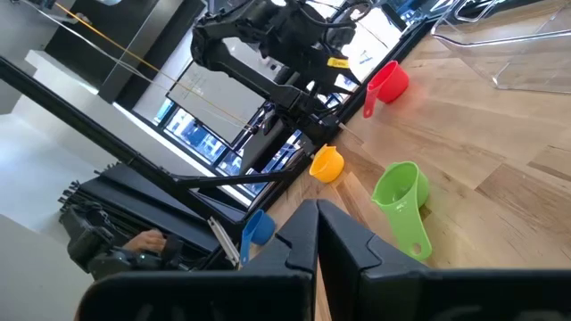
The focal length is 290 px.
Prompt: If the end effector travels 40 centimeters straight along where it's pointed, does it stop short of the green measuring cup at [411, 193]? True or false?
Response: False.

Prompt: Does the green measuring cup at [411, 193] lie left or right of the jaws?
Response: Right.

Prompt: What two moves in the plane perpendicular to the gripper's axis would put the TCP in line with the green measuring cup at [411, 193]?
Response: Right by 12.0 centimeters / down by 8.9 centimeters.

